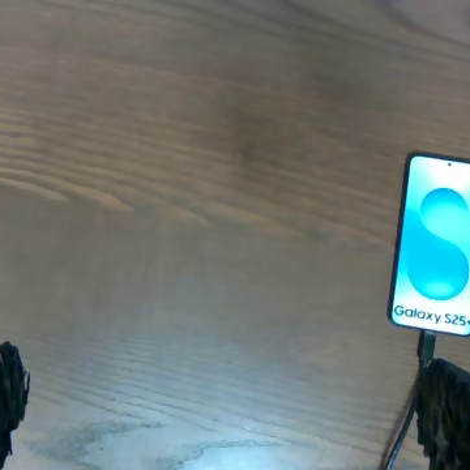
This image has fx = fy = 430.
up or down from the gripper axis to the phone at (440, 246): down
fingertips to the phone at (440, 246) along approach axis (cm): 26.4
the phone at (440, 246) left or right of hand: right
